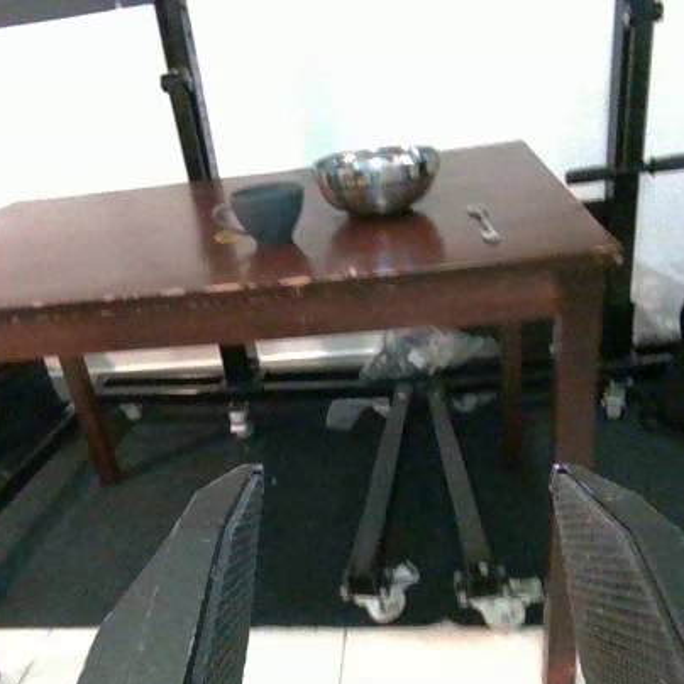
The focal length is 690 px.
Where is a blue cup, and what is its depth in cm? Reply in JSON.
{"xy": [268, 209], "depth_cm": 77.6}
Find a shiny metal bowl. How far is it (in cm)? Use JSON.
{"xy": [376, 175], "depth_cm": 81.5}
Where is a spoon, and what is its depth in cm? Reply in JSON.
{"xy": [481, 219], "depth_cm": 78.8}
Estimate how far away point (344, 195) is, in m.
0.836
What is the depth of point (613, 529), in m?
0.088
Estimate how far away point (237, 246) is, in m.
0.837
